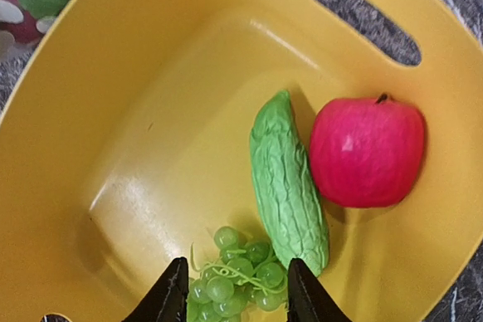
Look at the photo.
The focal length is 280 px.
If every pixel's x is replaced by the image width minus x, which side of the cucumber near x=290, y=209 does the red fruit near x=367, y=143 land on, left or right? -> left
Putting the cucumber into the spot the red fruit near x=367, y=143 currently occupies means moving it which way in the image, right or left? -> right
